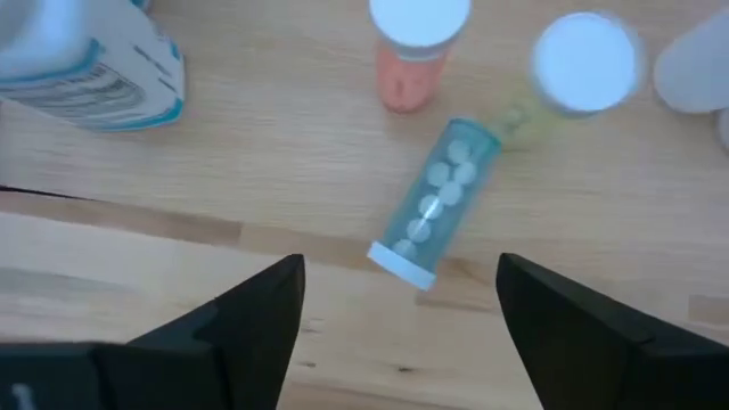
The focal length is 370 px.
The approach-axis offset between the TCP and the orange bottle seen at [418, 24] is 1.4 centimeters.
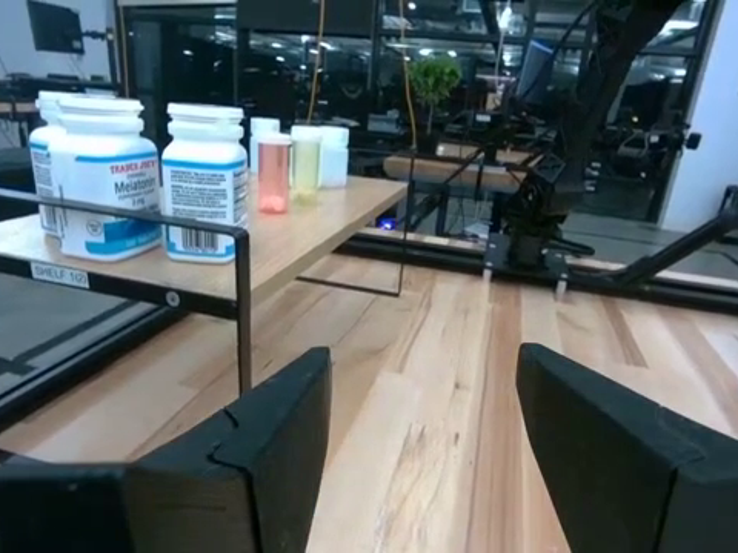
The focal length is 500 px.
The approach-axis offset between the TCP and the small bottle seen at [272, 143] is 30.0 centimeters.
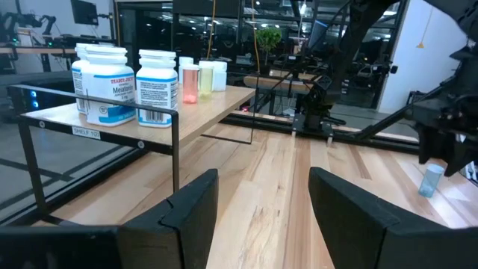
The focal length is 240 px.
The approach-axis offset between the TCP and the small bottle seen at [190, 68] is 30.0 centimeters.
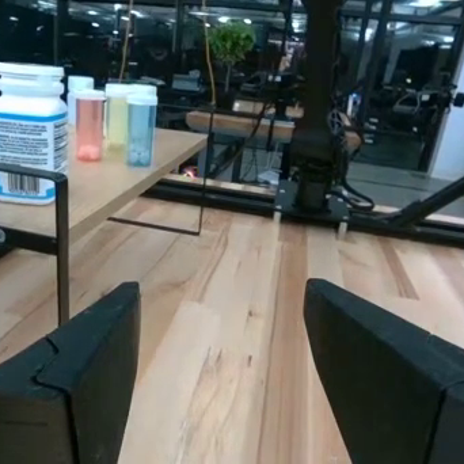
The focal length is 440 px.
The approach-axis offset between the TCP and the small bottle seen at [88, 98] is 30.0 centimeters.
